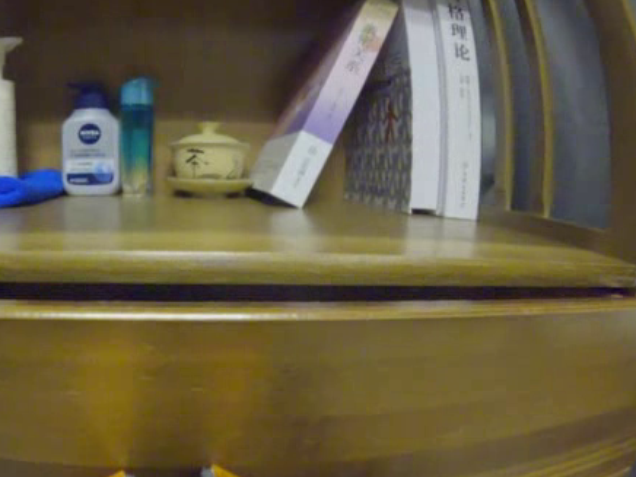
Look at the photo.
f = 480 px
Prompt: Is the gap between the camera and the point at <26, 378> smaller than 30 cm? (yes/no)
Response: yes

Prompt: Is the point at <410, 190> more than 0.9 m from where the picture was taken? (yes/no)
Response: no

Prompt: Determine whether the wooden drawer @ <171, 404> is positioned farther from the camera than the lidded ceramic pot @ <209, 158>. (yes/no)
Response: no

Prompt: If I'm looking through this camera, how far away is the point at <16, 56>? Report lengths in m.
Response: about 0.43 m

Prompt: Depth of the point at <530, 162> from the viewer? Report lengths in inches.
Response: about 14 in

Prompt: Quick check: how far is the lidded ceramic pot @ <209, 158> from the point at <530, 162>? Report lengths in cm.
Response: about 28 cm

